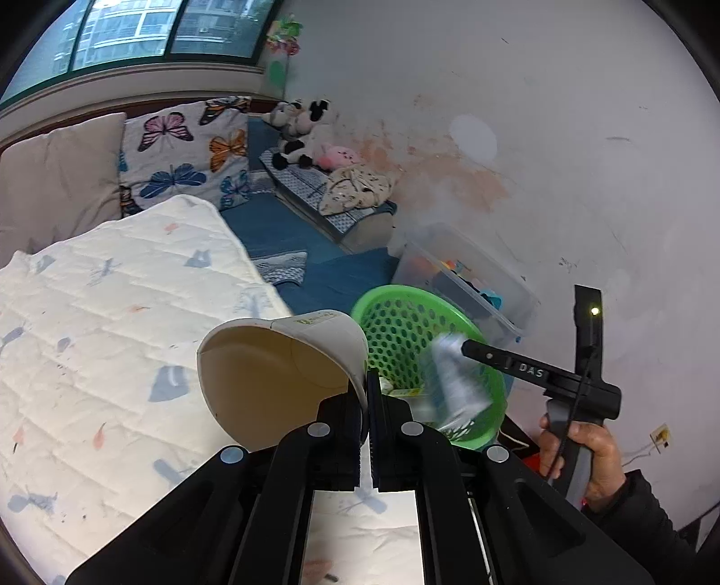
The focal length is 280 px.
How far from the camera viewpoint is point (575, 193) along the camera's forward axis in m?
0.607

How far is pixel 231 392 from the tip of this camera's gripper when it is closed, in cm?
7.2

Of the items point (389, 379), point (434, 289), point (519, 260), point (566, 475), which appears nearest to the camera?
point (566, 475)

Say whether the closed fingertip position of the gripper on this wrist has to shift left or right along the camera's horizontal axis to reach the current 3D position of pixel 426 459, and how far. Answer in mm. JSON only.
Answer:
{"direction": "right", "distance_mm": 18}

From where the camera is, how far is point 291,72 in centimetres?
111.2

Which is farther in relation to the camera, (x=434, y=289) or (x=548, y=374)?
(x=434, y=289)

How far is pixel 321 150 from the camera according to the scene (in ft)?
3.445

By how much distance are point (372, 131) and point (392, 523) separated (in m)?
1.251

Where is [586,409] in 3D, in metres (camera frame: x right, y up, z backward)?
(0.187, -0.085, -0.158)

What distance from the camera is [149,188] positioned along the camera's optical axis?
2.309 ft

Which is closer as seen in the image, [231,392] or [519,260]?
[231,392]

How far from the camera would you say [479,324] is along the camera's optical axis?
27.37 inches

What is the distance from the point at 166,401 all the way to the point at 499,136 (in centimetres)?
104.4

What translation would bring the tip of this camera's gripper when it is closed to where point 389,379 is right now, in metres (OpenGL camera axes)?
(0.064, -0.118, -0.431)

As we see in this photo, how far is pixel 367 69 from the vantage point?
0.882 meters

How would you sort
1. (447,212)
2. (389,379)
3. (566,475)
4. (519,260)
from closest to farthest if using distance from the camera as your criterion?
(566,475) → (389,379) → (519,260) → (447,212)

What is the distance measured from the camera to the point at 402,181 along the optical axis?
101.8 cm

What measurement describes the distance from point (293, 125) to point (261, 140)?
162 millimetres

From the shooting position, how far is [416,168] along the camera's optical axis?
96.0cm

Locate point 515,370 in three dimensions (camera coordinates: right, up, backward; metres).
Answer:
(0.130, -0.054, -0.201)

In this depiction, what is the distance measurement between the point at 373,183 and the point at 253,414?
1010 millimetres

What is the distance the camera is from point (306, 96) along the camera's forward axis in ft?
3.698

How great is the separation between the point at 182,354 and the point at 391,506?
9.79 inches

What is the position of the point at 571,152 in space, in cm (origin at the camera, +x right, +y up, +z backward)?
(65.5, 47.3, -56.3)

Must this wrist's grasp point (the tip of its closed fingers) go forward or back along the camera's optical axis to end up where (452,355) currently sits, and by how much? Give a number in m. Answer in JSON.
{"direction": "forward", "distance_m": 0.155}

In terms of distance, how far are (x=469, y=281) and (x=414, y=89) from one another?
78.0 centimetres
